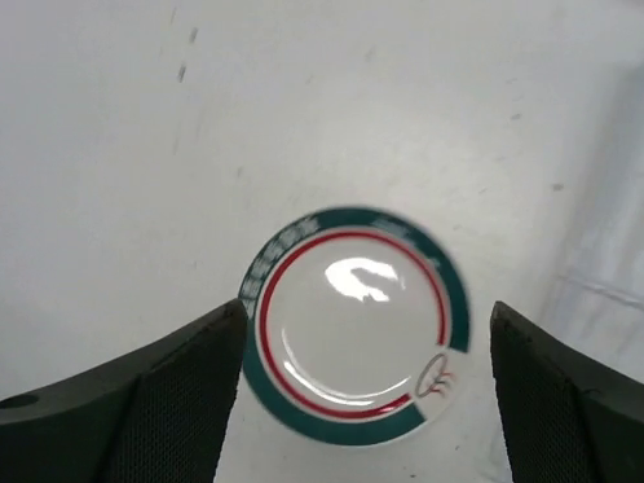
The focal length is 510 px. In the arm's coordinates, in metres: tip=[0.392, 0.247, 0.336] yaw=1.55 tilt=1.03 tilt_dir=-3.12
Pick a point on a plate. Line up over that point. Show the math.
Plate: at (369, 326)
Spot straight below the gripper: (403, 324)
Error right in the image ≈ -0.030 m
Error up in the image ≈ -0.003 m
Image right, in the arm's axes = (cos(yaw), sin(yaw)) = (cos(1.55), sin(1.55)) = (0.021, 1.000)
Image up, in the arm's axes = (-sin(yaw), cos(yaw)) = (-1.000, 0.021)
Move = error right · image right + error up · image up = -0.030 · (0.021, 1.000) + (-0.003) · (-1.000, 0.021) = (0.002, -0.030) m
Goal = tip + move = (0.392, 0.247) + (0.002, -0.030) = (0.394, 0.217) m
Distance to move = √(0.002² + (-0.030)²) = 0.030 m
Lined up to begin with (within 0.02 m)? 0.030 ≥ 0.02, so no
